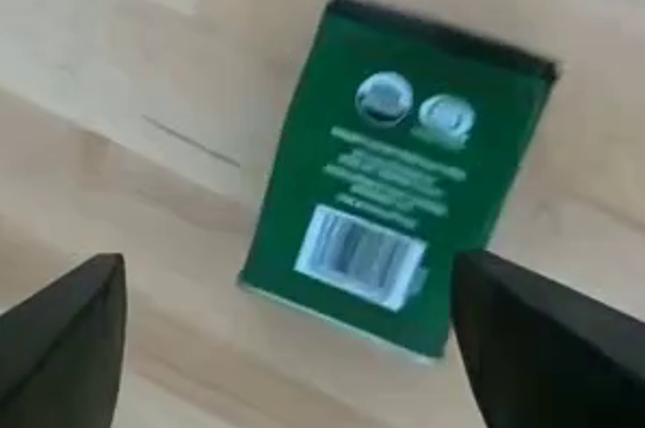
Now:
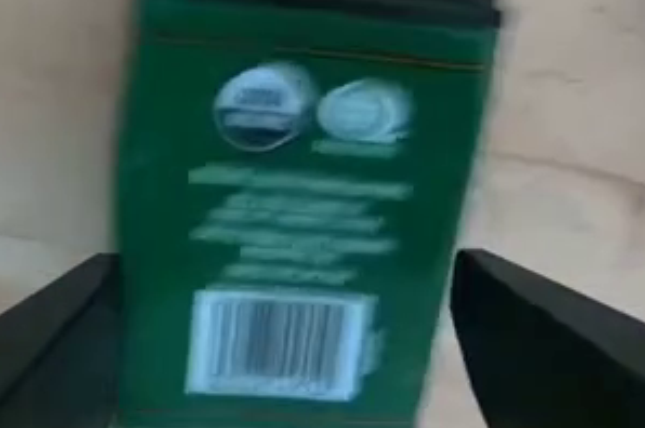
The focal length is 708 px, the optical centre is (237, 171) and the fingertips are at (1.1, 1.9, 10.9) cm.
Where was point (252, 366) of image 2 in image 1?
[339, 265]
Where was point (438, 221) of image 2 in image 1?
[482, 204]
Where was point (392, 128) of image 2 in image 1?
[463, 132]
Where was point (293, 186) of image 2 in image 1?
[391, 154]
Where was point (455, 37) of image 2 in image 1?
[515, 80]
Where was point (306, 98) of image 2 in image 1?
[414, 99]
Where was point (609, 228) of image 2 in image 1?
out of view
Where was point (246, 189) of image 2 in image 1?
[363, 148]
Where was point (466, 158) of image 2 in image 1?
[513, 165]
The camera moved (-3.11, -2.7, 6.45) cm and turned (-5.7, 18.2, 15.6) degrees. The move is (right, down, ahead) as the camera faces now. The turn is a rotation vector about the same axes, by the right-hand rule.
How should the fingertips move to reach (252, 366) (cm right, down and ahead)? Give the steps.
In image 1: (339, 265)
Lens distortion: small
With the camera's turn undone = (339, 265) rotated by (5.7, -18.2, -15.6) degrees = (127, 194)
Disparity in y = 194 - 366 = -172 px
Pixels from centre = 194 - 171 = 23 px
Depth = (focal length × move down - pixels from centre × move ahead) / disparity = (708 × (-2.7) - 23 × 6.45) / (-172) = (-1911.6 - 148.35) / (-172) = -2059.95 / (-172) = 12.0 cm
Right of the camera = (x - centre x) × depth / focal length = (252 - 237) × 12.0 / 708 = 0.3 cm
Down from the camera = (y - centre y) × depth / focal length = (366 - 171) × 12.0 / 708 = 3.3 cm
Offset = (right, down, depth) - fingertips = (0.3, 3.3, 12.0) - (1.1, 1.9, 10.9) = (-0.8, 1.4, 1.1) cm
Is that point where the fingertips would close? maybe
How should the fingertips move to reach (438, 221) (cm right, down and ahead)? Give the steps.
In image 1: (482, 204)
Lens distortion: small
With the camera's turn undone = (482, 204) rotated by (5.7, -18.2, -15.6) degrees = (241, 100)
Disparity in x = 241 - 438 = -197 px
Pixels from centre = 241 - 237 = 4 px
Depth = (focal length × move right - pixels from centre × move ahead) / disparity = (708 × (-3.11) - 4 × 6.45) / (-197) = (-2201.88 - 25.8) / (-197) = -2227.68 / (-197) = 11.3 cm
Right of the camera = (x - centre x) × depth / focal length = (438 - 237) × 11.3 / 708 = 3.2 cm
Down from the camera = (y - centre y) × depth / focal length = (221 - 171) × 11.3 / 708 = 0.8 cm
Offset = (right, down, depth) - fingertips = (3.2, 0.8, 11.3) - (1.1, 1.9, 10.9) = (2.1, -1.1, 0.4) cm
Is that point where the fingertips would close? maybe
